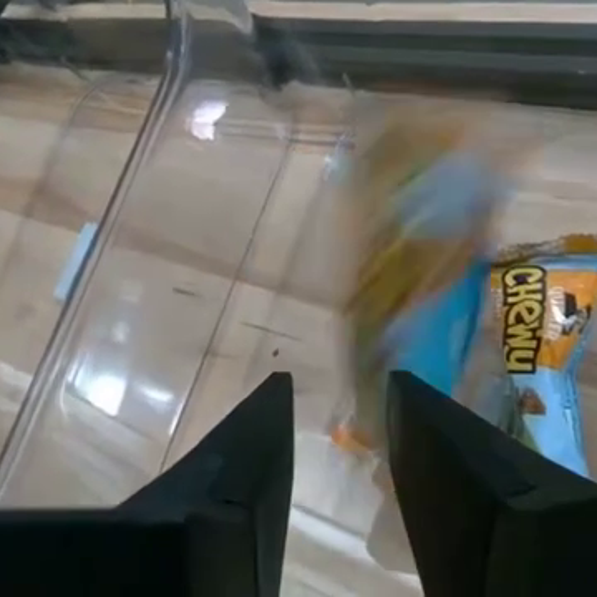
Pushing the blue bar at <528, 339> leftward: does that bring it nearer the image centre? Yes.
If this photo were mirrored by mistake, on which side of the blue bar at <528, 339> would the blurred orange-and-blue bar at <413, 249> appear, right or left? Right.
